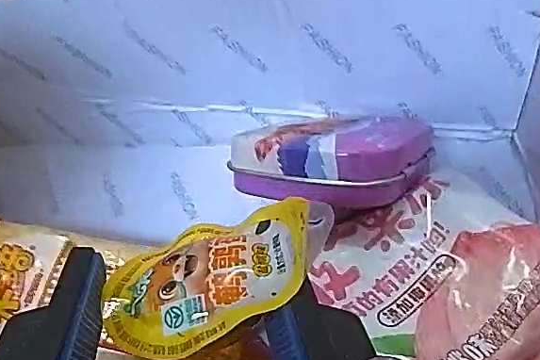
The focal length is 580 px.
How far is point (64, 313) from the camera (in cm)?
9.1
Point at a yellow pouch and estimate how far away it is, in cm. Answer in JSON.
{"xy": [215, 283], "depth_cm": 10.3}
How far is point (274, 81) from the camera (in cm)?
18.2
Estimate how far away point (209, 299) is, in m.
0.10
